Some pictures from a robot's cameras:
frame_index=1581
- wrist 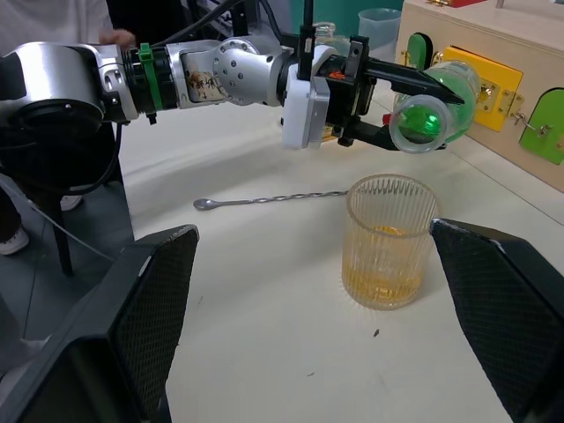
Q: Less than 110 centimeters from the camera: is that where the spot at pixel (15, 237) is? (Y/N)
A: N
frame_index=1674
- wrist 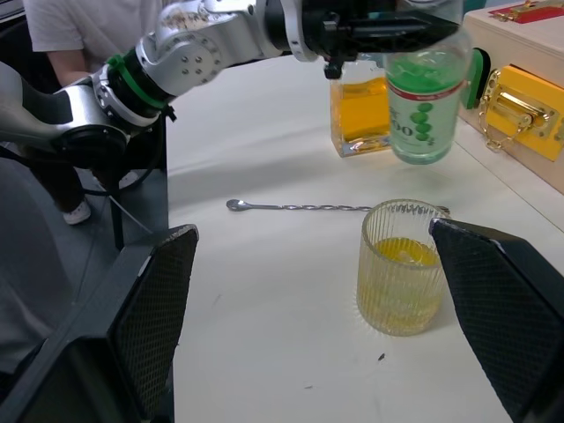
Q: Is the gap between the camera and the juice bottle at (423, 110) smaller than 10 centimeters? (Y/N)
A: N
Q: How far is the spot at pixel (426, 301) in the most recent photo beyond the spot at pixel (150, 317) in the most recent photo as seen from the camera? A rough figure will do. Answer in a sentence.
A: The camera's distance to the spot at pixel (426, 301) in the most recent photo is greater than its distance to the spot at pixel (150, 317) in the most recent photo by 19 centimeters.
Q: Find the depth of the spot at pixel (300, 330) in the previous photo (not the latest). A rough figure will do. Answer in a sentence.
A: The depth of the spot at pixel (300, 330) in the previous photo (not the latest) is 28 centimeters.
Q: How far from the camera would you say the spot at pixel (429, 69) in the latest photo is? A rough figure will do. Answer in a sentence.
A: By my estimate, the spot at pixel (429, 69) in the latest photo is 28 centimeters from the camera.
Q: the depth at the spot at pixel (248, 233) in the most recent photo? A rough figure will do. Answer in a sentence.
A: Relative to the camera, the spot at pixel (248, 233) in the most recent photo sits at a depth of 38 centimeters.
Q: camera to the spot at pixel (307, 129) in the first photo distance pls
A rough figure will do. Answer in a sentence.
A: The photo places the spot at pixel (307, 129) in the first photo at a depth of 26 centimeters.
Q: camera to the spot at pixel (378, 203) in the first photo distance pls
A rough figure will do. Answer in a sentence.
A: Relative to the camera, the spot at pixel (378, 203) in the first photo sits at a depth of 28 centimeters.
